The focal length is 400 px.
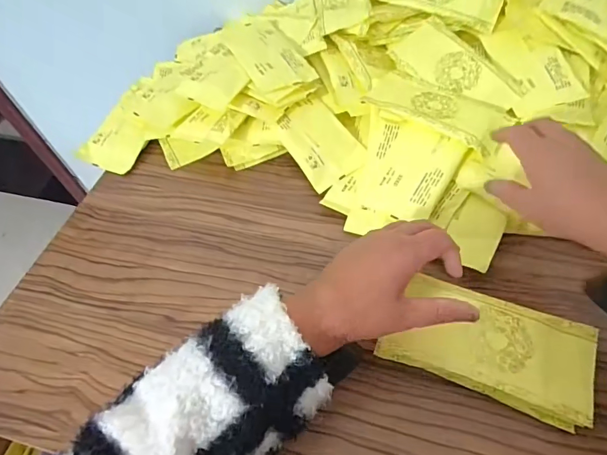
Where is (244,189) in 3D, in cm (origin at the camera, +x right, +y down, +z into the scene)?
(-7.5, -4.9, 52.8)

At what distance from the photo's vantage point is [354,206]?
1.552 feet

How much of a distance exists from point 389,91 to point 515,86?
160 millimetres

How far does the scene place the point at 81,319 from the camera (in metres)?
0.436

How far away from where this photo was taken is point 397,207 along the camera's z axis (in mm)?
451

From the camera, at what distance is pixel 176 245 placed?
48.3 cm

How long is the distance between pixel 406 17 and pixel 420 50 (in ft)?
0.237

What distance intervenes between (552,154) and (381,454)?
0.962 feet

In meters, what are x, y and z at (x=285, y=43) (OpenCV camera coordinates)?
(-0.026, -0.274, 0.601)

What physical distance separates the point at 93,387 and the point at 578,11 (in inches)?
27.61

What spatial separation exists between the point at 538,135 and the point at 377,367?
258 millimetres

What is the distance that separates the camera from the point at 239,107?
54.0 centimetres

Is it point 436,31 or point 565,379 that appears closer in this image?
point 565,379

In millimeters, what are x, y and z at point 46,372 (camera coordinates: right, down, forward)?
(-252, 143, 413)

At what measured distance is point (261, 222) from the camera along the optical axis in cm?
49.0

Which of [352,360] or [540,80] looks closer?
[352,360]

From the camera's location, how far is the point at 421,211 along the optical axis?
1.428 ft

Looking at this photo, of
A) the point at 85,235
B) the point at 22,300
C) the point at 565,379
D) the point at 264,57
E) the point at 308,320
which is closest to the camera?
the point at 308,320

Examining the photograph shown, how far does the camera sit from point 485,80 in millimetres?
512

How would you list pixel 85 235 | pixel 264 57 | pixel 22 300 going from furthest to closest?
pixel 264 57 → pixel 85 235 → pixel 22 300

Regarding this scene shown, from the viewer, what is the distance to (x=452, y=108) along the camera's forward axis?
19.21 inches

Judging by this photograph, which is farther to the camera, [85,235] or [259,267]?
[85,235]

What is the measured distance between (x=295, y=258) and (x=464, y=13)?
16.47 inches
